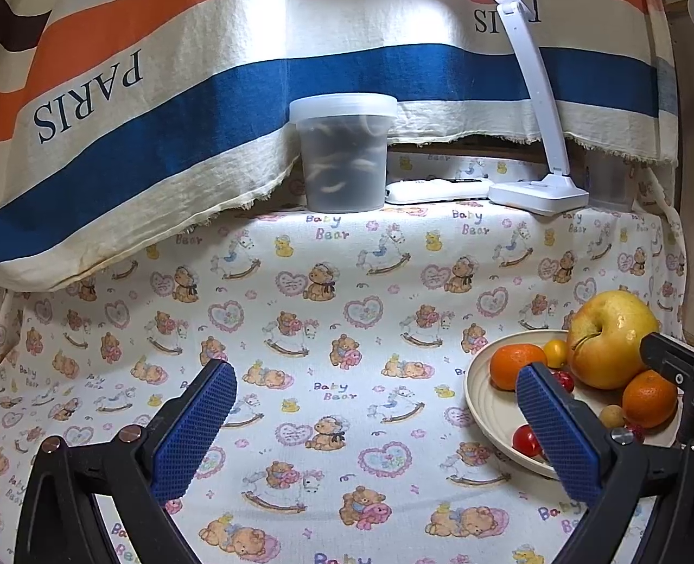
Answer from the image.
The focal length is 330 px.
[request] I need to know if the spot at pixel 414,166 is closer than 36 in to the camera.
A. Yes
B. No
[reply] A
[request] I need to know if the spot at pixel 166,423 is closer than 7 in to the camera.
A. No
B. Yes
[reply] B
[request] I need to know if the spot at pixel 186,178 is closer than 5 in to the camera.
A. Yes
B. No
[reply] B
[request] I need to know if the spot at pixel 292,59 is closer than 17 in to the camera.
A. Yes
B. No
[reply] A
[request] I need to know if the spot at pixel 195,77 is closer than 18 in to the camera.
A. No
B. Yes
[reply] B
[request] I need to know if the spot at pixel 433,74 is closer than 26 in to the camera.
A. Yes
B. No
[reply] A
